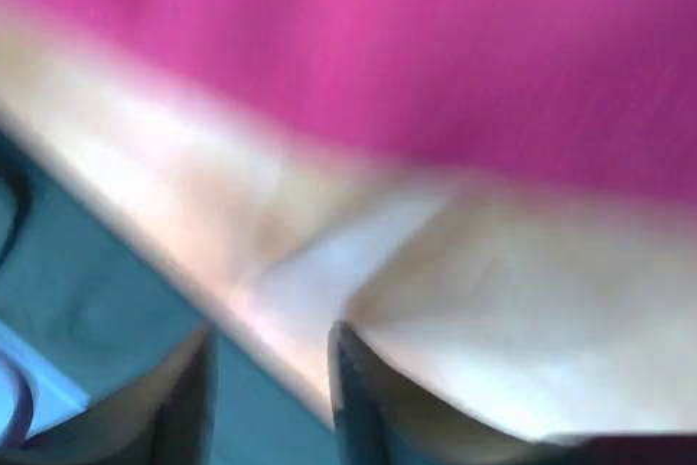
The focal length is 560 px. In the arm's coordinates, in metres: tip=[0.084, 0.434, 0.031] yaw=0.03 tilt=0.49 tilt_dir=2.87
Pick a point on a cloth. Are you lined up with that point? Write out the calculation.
Cloth: at (536, 48)
Going straight down, the gripper lands at: (300, 294)
Offset right in the picture ≈ 0.042 m
Offset up in the picture ≈ 0.079 m
Picture right, in the arm's axes = (cos(yaw), sin(yaw)) = (cos(0.03), sin(0.03)) = (1.000, 0.030)
Picture up, in the arm's axes = (-sin(yaw), cos(yaw)) = (-0.030, 1.000)
Move = offset right × picture right + offset up × picture up = 0.042 × (1.000, 0.030) + 0.079 × (-0.030, 1.000) = (0.040, 0.080) m
Goal = tip + move = (0.084, 0.434) + (0.040, 0.080) = (0.124, 0.514) m
Length of the move = √(0.040² + 0.080²) = 0.089 m
Lined up (within 0.02 m)? 0.089 ≥ 0.02, so no
